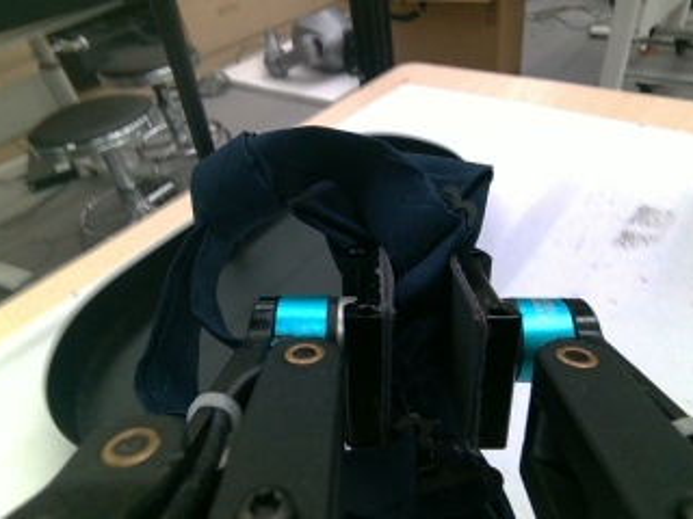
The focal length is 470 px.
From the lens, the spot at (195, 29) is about 99.8 inches away.
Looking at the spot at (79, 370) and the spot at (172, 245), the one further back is the spot at (172, 245).
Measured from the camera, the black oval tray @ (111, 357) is 11.0 inches away.
